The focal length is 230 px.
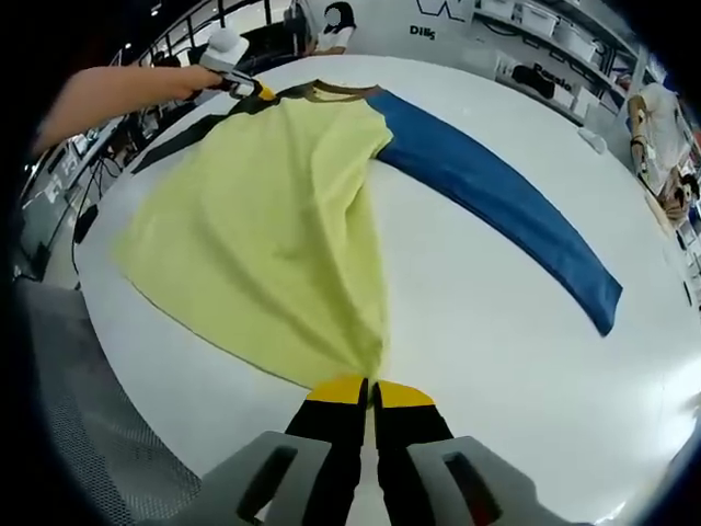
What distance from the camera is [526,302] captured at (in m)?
0.139

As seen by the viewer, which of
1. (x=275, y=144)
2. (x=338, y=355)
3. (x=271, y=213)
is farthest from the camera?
(x=275, y=144)

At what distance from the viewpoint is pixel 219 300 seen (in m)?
0.133

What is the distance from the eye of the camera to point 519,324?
0.131 metres

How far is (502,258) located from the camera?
15.7 centimetres

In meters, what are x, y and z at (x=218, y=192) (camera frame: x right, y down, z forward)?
(-0.143, -0.080, 0.181)

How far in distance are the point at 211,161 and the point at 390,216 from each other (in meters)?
0.226

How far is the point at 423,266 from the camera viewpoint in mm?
152

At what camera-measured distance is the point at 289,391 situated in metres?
0.112

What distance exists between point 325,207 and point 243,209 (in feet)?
0.251

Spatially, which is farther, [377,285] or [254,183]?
[254,183]

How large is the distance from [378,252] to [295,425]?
11.6cm

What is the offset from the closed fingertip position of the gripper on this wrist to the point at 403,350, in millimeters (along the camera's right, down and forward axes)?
(10, -13, -2)

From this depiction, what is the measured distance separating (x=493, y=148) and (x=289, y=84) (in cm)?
47.1

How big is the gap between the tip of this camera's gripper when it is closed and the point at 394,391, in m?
0.035

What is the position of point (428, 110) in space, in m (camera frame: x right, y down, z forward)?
(0.100, -0.261, 0.289)

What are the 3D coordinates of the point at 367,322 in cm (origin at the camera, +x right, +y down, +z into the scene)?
(0.1, 2.7, 12.7)

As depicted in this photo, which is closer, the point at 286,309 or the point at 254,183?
the point at 286,309

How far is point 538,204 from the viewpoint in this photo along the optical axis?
0.186 m

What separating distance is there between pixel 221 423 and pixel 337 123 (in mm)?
301

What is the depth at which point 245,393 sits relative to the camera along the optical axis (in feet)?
0.360

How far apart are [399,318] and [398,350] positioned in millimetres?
19

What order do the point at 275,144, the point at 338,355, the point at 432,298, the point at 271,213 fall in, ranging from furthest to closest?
1. the point at 275,144
2. the point at 271,213
3. the point at 432,298
4. the point at 338,355

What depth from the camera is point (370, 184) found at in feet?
0.625

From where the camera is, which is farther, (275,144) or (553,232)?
(275,144)

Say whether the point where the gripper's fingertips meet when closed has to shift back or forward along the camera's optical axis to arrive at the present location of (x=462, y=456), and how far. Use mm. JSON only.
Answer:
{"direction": "back", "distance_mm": 81}

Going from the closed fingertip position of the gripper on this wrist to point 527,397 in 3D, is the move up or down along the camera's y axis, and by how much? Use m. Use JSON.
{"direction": "down", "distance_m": 0.024}
